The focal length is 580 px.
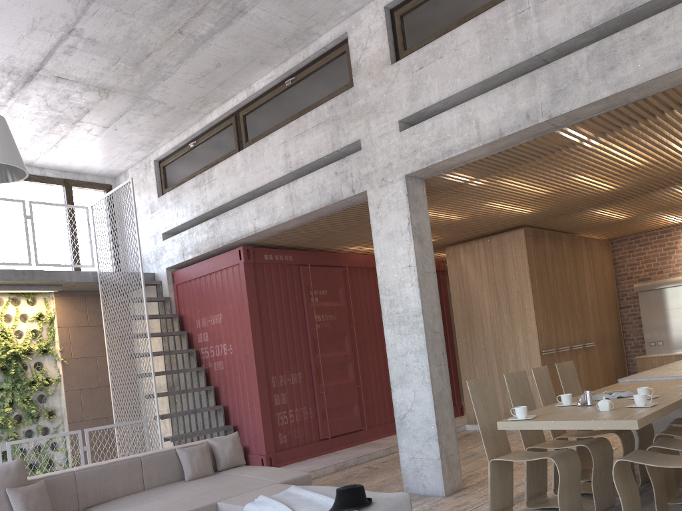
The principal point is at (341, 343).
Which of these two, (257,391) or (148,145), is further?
(148,145)

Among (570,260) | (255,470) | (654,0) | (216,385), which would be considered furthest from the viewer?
(570,260)

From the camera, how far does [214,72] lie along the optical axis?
707 centimetres

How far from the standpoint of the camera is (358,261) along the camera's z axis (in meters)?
9.72

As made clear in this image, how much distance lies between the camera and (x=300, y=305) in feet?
28.6

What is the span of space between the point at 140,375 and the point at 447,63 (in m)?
5.49

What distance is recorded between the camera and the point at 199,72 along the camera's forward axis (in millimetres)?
7031

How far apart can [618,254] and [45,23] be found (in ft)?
35.1

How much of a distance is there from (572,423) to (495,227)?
5.75 meters

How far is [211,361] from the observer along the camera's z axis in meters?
8.75

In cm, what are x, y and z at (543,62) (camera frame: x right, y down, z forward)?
(174, -242, 501)

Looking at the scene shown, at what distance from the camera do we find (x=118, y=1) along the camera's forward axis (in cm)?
556

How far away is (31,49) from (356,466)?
6.20 m

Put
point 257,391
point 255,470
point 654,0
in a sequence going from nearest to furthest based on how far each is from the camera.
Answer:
point 654,0
point 255,470
point 257,391

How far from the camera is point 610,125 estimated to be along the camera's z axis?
203 inches

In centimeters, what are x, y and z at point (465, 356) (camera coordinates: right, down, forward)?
(215, 23, 1006)

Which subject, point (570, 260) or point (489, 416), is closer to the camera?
point (489, 416)

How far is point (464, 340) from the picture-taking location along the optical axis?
10.1 metres

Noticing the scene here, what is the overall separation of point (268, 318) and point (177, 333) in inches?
62.7

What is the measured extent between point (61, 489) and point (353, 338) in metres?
5.31

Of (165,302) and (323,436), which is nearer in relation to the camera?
(323,436)

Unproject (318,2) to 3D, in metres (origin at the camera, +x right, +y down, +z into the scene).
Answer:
(-0.23, -3.48, 5.95)

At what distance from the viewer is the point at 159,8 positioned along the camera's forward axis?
574 centimetres
